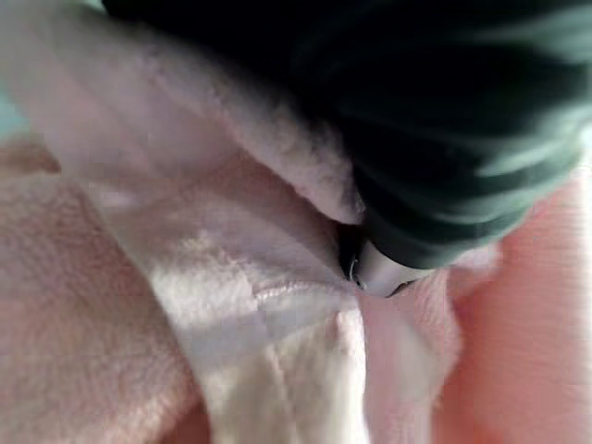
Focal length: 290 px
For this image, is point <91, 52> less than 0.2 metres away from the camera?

yes

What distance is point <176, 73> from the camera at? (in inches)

3.4 inches

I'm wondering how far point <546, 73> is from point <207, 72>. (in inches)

3.0 inches

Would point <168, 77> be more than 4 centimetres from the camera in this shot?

yes

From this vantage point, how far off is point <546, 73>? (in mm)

40 millimetres

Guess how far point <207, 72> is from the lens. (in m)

0.082 metres

